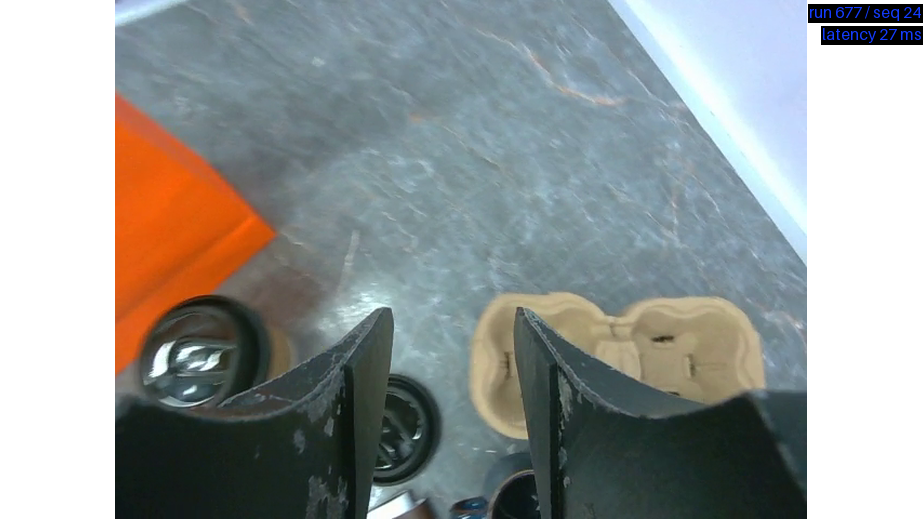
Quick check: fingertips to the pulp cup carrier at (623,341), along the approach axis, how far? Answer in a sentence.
Along where the gripper points, the separation between its tips and the pulp cup carrier at (623,341) is 7.9 cm.

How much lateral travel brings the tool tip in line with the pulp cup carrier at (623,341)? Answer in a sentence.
Measured left/right from the fingertips, the pulp cup carrier at (623,341) sits 12.8 cm to the right.

